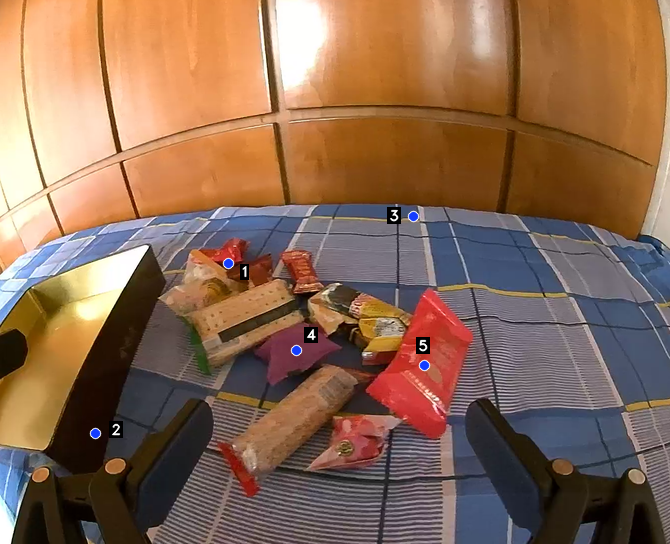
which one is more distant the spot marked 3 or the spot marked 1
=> spot marked 3
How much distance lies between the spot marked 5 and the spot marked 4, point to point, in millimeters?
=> 90
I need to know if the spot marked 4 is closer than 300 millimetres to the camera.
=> yes
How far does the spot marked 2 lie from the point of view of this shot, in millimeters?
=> 155
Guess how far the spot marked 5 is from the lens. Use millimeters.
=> 188
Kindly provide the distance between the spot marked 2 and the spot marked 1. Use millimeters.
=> 237
